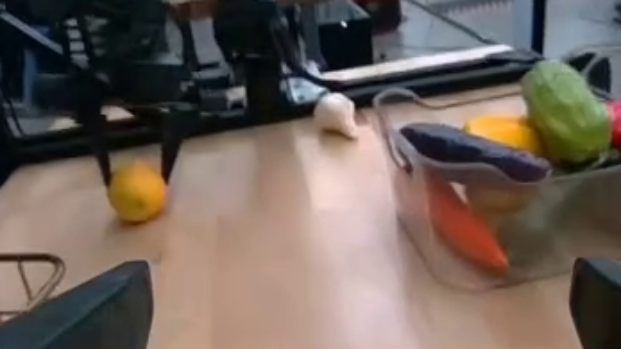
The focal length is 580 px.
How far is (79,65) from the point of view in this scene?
0.532m

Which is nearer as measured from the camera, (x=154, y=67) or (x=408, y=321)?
(x=408, y=321)

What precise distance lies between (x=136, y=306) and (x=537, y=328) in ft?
1.112

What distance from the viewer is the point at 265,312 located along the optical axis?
0.428 metres

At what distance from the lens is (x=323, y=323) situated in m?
0.410

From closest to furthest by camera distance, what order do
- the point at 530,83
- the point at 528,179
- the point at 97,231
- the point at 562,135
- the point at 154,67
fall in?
the point at 528,179
the point at 562,135
the point at 530,83
the point at 154,67
the point at 97,231

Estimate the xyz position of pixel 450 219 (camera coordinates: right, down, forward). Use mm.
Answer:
(98, 32, 412)

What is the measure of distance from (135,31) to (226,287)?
0.251m

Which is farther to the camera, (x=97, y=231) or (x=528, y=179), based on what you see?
(x=97, y=231)

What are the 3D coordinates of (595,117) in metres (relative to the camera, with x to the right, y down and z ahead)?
(0.207, -0.041, 0.428)

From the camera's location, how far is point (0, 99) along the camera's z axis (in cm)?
75.3

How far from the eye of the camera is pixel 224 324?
42.2cm

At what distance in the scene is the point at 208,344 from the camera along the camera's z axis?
40.3 cm

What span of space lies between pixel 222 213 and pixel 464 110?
0.349m

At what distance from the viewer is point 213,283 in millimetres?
471

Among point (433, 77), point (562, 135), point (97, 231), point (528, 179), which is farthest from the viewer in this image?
point (433, 77)

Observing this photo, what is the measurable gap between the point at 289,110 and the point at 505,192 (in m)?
0.451

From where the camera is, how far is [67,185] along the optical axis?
700 millimetres

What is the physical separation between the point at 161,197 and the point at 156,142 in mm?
221

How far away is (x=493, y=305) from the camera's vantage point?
15.86 inches

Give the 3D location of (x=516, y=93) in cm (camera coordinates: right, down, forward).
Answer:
(27.0, -10.5, 77.4)

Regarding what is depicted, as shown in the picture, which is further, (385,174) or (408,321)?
(385,174)

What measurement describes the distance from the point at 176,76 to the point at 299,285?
0.224 m
